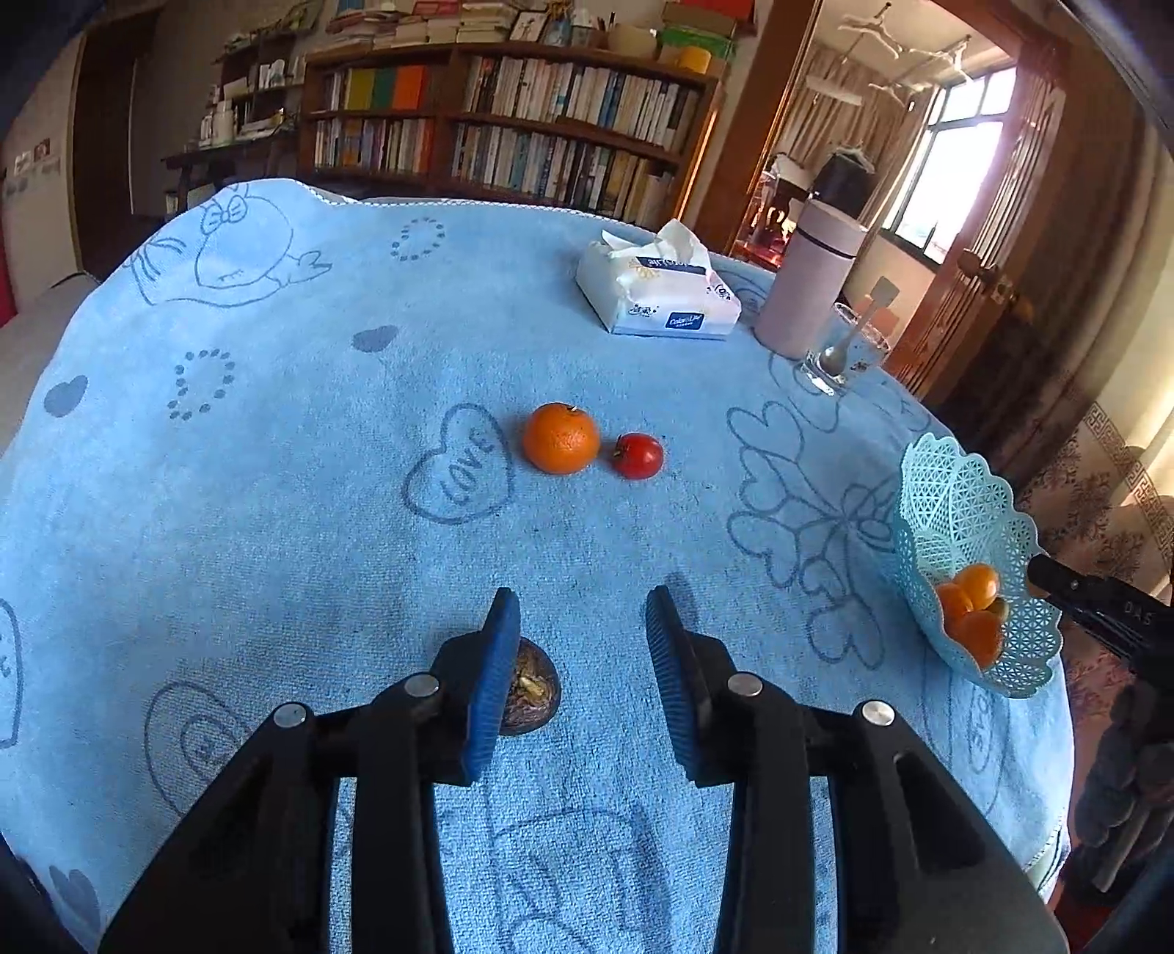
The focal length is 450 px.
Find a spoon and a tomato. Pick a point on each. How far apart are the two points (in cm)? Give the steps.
Spoon: pixel (833, 359), depth: about 37.5 cm
Tomato: pixel (637, 456), depth: about 24.1 cm
Difference across the image: about 23.6 cm
Depth difference = 37.5 - 24.1 = 13.4 cm
Straight-line distance = sqrt(difference across the image^2 + depth difference^2) = sqrt(23.6^2 + 13.4^2) = 27.1 cm
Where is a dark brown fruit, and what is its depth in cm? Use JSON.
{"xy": [530, 694], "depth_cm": 12.3}
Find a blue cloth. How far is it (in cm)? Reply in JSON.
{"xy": [294, 441], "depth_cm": 20.6}
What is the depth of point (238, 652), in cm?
13.6
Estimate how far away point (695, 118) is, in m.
0.903
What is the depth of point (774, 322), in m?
0.399
